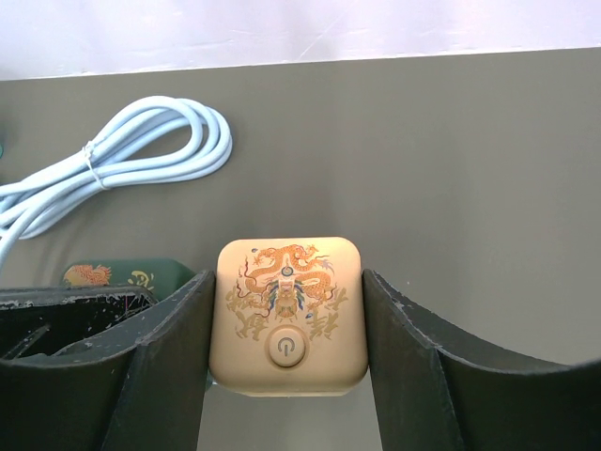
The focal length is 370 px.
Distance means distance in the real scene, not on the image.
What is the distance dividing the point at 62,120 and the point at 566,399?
35.2cm

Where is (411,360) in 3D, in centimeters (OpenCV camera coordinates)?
(2.7, 3.2, 8.8)

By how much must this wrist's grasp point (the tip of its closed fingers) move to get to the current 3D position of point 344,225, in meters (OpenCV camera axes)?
(0.032, -0.022, 0.089)

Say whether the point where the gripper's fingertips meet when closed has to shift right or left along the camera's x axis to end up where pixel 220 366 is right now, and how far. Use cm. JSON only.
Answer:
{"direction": "left", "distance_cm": 2.4}

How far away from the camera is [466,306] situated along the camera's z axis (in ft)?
0.699

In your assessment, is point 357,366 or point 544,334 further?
point 544,334

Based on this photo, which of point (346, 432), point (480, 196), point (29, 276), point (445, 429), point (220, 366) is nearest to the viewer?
point (445, 429)

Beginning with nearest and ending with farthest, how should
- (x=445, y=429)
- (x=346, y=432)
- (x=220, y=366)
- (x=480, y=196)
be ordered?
(x=445, y=429), (x=220, y=366), (x=346, y=432), (x=480, y=196)

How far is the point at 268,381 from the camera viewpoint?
0.124 m

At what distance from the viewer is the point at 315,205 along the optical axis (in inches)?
9.62

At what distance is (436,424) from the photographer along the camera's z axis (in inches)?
2.88

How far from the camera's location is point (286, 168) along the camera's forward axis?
25.6cm

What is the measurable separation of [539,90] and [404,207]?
127mm

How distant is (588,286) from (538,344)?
0.046 metres

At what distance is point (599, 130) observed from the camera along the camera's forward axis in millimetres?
235

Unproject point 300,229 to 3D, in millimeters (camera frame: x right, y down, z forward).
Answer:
(0, 1, 240)

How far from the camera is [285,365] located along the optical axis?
0.124 m

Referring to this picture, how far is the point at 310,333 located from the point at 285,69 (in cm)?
22.1

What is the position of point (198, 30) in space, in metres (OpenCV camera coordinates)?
(-0.072, -0.141, 0.260)

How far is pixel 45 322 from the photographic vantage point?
111 millimetres

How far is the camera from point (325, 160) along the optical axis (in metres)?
0.254

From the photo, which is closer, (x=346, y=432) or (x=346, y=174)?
(x=346, y=432)

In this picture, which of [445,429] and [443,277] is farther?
[443,277]

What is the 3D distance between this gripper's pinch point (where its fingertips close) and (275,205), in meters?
0.106

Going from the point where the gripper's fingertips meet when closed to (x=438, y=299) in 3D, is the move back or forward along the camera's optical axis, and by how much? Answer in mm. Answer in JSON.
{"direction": "forward", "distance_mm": 67}

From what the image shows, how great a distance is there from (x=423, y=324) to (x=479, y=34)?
241mm

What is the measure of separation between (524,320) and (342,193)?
5.15 inches
